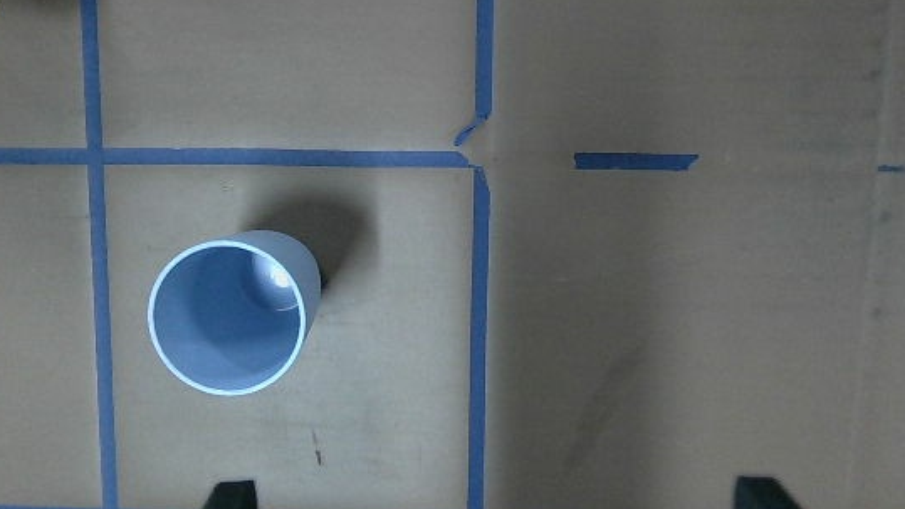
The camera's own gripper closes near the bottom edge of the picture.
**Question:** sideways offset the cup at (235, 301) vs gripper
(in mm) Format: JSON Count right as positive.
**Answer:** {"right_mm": -138}

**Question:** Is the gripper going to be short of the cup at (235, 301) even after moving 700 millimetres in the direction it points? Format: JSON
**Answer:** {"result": false}

